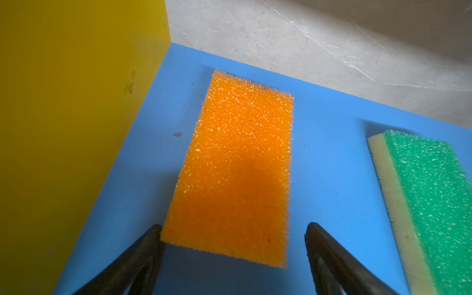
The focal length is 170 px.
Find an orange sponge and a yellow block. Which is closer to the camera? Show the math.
Orange sponge: at (228, 217), depth ≈ 9.2 cm
Yellow block: at (82, 52), depth ≈ 7.0 cm
Depths: 7.0 < 9.2
Closer to the camera: yellow block
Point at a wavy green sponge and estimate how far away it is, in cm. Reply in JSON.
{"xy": [426, 186], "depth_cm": 12.6}
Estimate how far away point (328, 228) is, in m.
0.120
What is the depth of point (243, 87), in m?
0.133
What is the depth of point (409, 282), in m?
0.113
